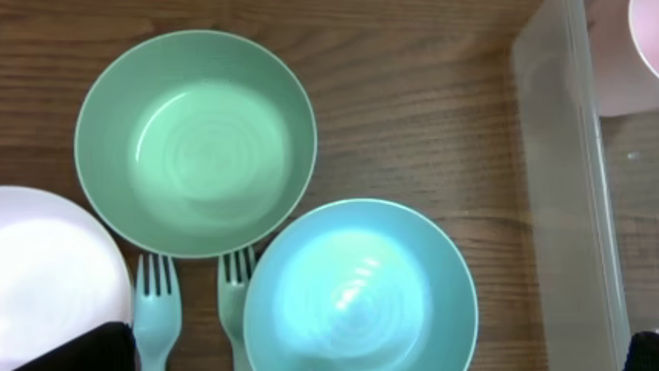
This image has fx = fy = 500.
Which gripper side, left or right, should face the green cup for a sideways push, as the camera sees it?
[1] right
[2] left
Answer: [2]
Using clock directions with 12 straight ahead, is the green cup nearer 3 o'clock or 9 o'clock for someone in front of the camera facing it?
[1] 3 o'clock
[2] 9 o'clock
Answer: [1]
